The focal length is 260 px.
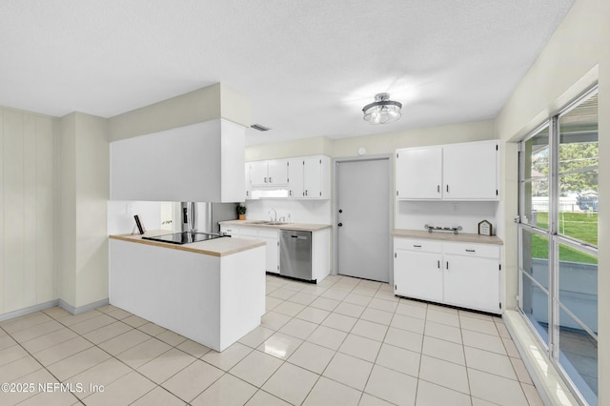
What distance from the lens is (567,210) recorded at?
6.11 feet

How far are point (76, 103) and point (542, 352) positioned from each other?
5106 millimetres

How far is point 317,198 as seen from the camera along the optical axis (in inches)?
173

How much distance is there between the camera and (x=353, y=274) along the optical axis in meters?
4.52

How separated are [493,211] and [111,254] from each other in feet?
16.9

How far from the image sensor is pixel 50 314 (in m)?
3.11

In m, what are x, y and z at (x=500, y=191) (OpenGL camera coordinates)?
(2.36, 0.14, -3.09)

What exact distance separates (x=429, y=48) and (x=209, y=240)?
273cm

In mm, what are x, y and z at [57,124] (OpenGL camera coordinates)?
(-3230, 1027, -3348)

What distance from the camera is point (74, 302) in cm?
310

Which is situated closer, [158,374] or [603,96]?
[603,96]

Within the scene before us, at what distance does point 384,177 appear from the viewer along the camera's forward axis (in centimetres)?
426

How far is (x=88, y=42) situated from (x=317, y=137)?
10.3 feet

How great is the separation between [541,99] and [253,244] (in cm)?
270

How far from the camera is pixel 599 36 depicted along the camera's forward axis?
121 cm

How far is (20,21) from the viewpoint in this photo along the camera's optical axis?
5.02 ft

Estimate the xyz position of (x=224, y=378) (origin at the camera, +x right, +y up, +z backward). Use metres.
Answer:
(-0.62, -1.35, -1.97)

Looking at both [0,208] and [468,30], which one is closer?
[468,30]

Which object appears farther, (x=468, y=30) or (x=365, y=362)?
(x=365, y=362)

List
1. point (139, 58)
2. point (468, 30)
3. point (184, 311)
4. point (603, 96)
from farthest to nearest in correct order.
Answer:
point (184, 311)
point (139, 58)
point (468, 30)
point (603, 96)

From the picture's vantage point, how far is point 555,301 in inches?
77.8

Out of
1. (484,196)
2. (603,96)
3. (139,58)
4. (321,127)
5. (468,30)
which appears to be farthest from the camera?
(321,127)

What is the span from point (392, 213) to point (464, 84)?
84.3 inches
